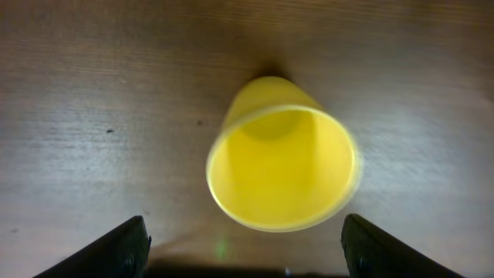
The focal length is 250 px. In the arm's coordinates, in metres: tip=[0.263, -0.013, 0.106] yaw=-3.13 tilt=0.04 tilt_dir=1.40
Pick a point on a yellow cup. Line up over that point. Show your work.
Yellow cup: pixel (283, 166)
Spot straight below the gripper: (248, 109)
Error right in the image: about 0.027 m
Error up in the image: about -0.029 m
Image right, in the arm's axes = (cos(yaw), sin(yaw)) = (cos(-3.13), sin(-3.13)) = (-1.000, -0.012)
Image up, in the arm's axes = (-sin(yaw), cos(yaw)) = (0.012, -1.000)
Move = error right * image right + error up * image up = 0.027 * (-1.000, -0.012) + (-0.029) * (0.012, -1.000) = (-0.027, 0.029) m
New position = tip + move = (0.263, -0.013) + (-0.027, 0.029) = (0.236, 0.016) m
Length of the move = sqrt((-0.027)^2 + 0.029^2) = 0.040 m
Lined up before moving (within 0.02 m)? 0.040 >= 0.02, so no
